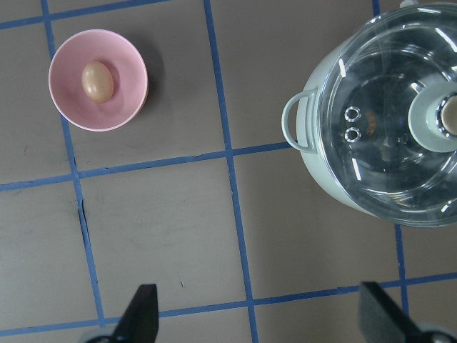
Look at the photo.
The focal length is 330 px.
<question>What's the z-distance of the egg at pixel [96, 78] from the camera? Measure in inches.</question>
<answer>18.6 inches</answer>
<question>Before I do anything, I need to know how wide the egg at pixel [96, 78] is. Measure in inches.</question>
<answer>1.7 inches</answer>
